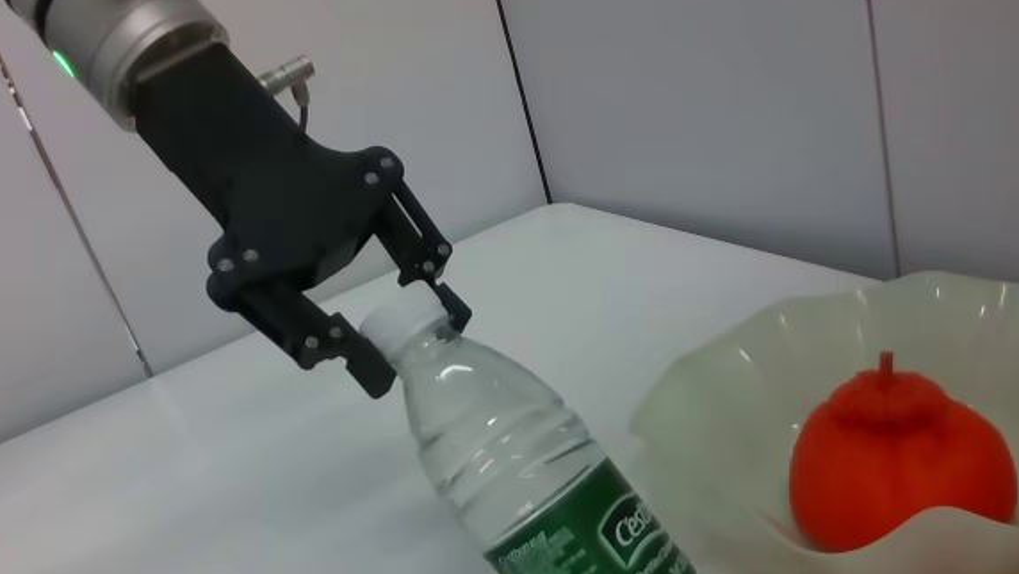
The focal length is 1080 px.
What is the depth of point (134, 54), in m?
0.401
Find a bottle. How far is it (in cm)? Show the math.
Location: (551, 512)
Edges: (480, 544), (603, 452)
Span in pixels = √((603 - 480)² + (544 - 452)²) = 154 px
True span ≈ 5.5 cm
Depth = focal length · true span / span in pixels = 1080 · 5.5 / 154 = 38.6 cm
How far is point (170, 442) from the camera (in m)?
0.770
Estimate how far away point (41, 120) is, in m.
0.806
